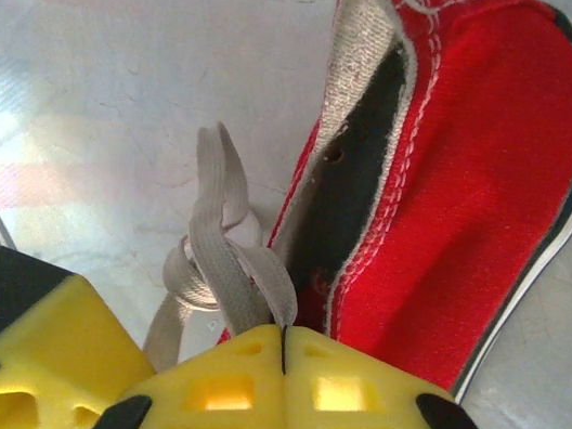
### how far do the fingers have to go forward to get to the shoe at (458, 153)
1.0 cm

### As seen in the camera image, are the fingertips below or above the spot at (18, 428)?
above

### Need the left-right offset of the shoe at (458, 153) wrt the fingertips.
3.4 cm to the right

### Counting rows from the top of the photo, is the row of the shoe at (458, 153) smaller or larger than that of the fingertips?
smaller

